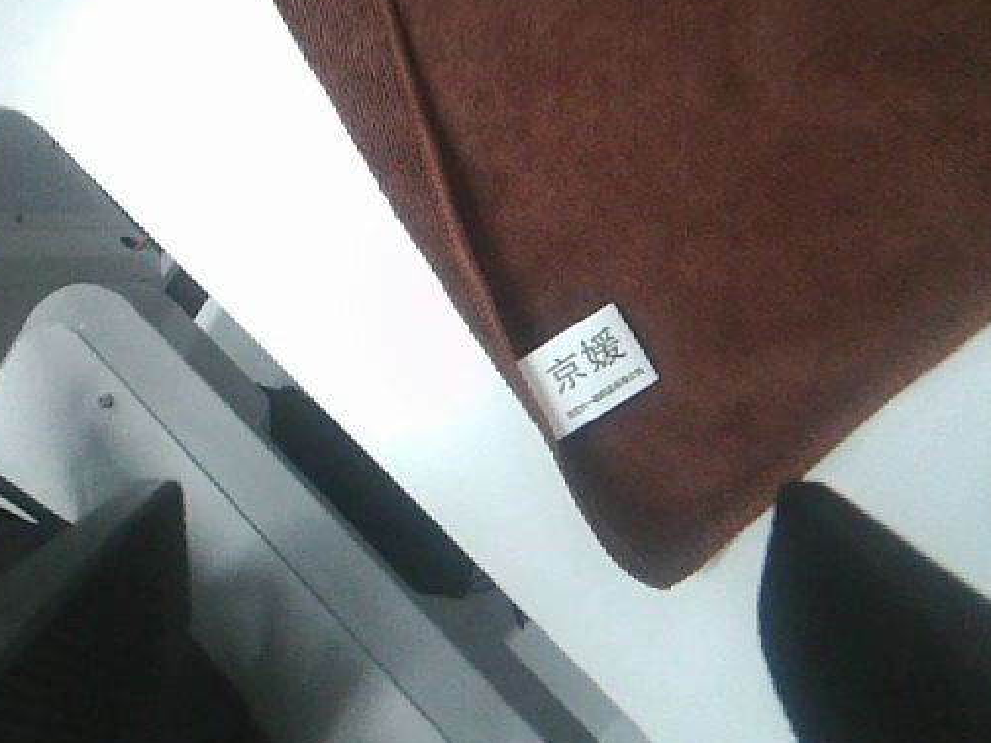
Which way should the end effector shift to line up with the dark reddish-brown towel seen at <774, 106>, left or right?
right
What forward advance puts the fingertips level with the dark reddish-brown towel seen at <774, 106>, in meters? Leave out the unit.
0.135
